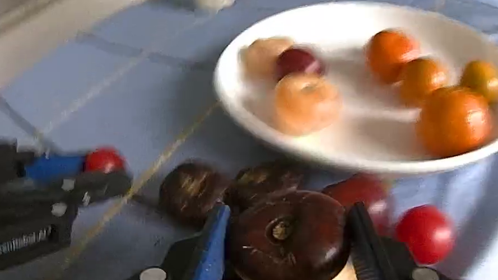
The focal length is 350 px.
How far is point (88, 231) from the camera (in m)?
0.198
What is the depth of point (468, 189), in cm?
20.3
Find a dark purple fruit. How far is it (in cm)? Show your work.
Location: (297, 60)
Edges: (275, 64), (319, 59)
Span in the image = √((319 − 275)² + (64 − 59)²) = 44 px
Physical span ≈ 3.5 cm
Depth = focal length × physical span / span in the image = 350 × 3.5 / 44 = 27.8 cm
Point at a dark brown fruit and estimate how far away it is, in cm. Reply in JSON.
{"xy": [288, 247], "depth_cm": 10.9}
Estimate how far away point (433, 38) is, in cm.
33.6
